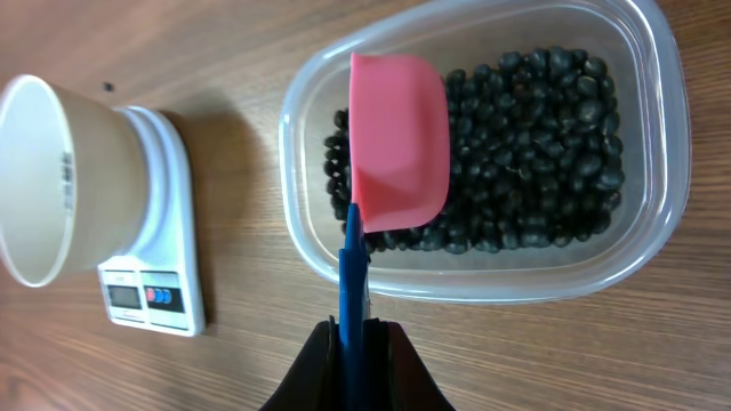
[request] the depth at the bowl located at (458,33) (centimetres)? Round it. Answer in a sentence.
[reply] The bowl located at (458,33) has a depth from the camera of 15 cm.
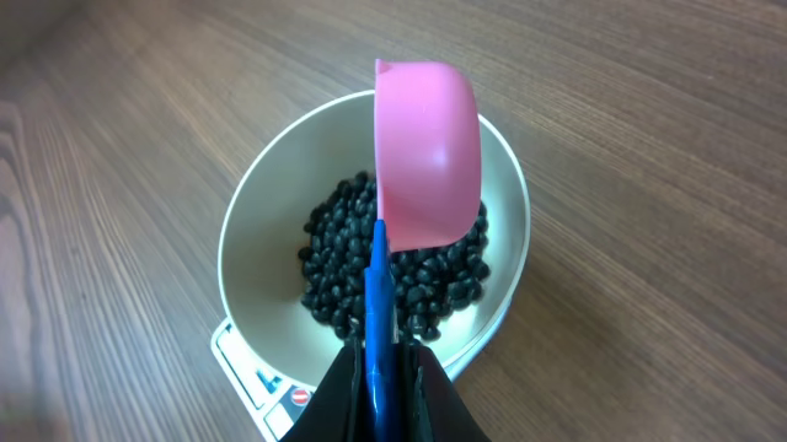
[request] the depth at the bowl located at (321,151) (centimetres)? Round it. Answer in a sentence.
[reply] The bowl located at (321,151) has a depth from the camera of 26 cm.
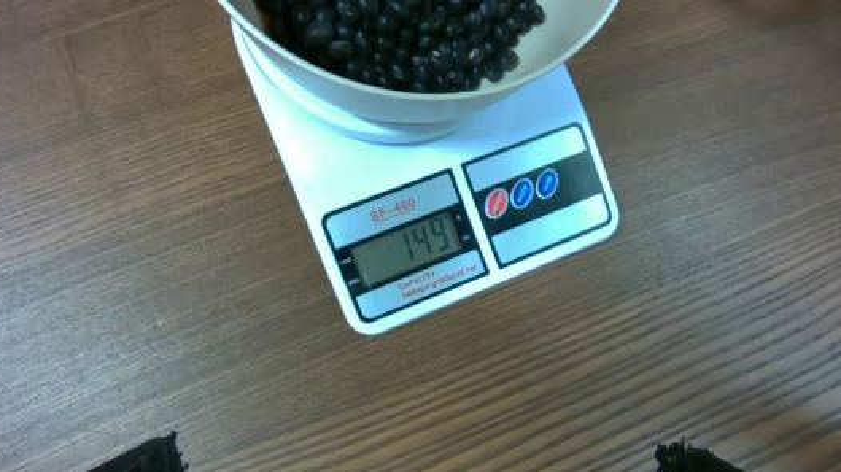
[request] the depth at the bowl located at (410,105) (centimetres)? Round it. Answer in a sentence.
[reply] The bowl located at (410,105) has a depth from the camera of 18 cm.
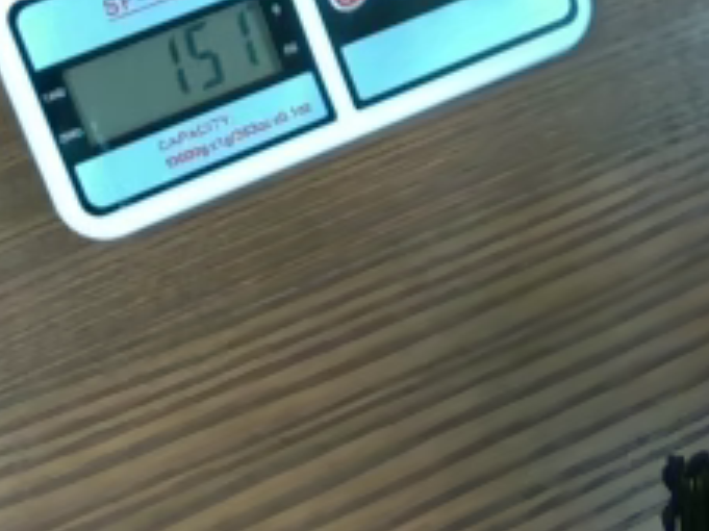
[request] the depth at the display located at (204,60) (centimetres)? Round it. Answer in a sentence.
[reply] The display located at (204,60) has a depth from the camera of 25 cm.
